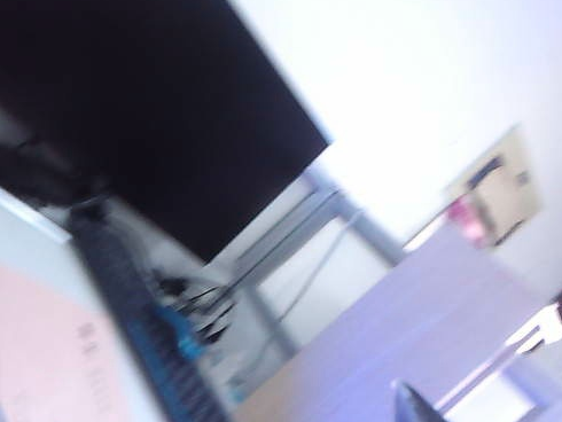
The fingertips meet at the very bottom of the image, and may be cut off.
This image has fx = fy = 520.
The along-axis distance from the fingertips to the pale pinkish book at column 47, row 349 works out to 287 millimetres.
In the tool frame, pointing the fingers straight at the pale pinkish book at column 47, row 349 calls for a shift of 177 millimetres to the left and 278 millimetres down.
